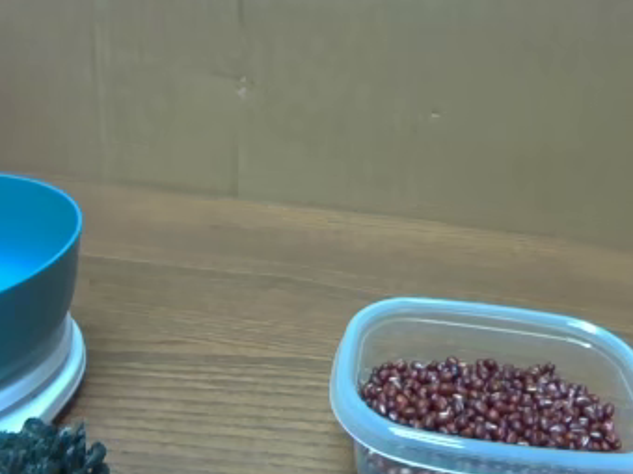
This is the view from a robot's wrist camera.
> Need depth of the spot at (343, 186) from the camera.
approx. 62.7 cm
> Quick one: depth of the spot at (241, 25)?
approx. 57.8 cm
> Distance of the spot at (404, 389) from the lens?
approx. 31.8 cm
> Give me the depth of the spot at (632, 302).
approx. 49.5 cm
> Check which of the spot at (498, 26) and the spot at (606, 473) is farther from the camera.
the spot at (498, 26)
> How far from the camera would you say the spot at (350, 136) is?
approx. 60.3 cm
> If you measured straight from the spot at (343, 186) to the spot at (350, 136) with a ruler, what would you get?
approx. 5.4 cm
